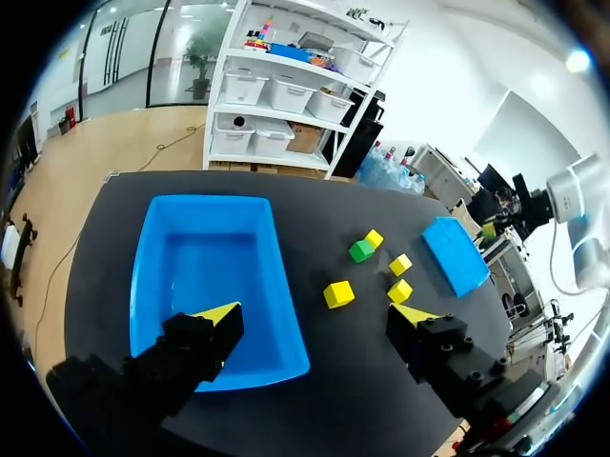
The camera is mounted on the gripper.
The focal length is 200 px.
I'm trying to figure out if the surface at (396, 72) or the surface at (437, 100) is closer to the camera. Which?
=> the surface at (396, 72)
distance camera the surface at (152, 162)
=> 1.2 m
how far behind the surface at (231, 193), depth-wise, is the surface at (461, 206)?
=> 1.0 m
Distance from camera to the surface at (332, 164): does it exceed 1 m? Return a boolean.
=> true
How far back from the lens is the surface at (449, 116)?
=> 2.2 m
